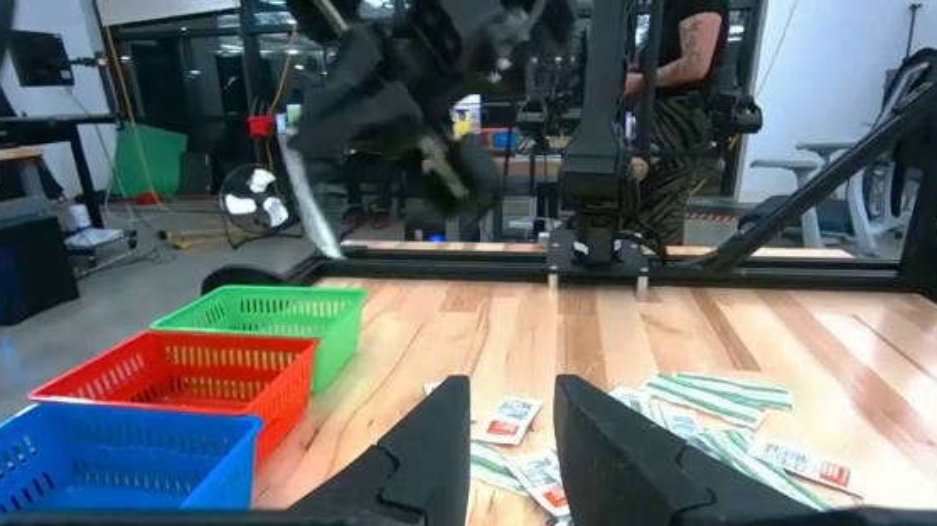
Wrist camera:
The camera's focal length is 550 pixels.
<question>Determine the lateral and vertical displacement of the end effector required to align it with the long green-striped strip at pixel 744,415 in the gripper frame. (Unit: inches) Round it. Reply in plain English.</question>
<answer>I'd say 8 inches right and 6 inches down.</answer>
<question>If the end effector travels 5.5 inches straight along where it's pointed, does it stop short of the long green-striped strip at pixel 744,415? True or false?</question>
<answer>True</answer>
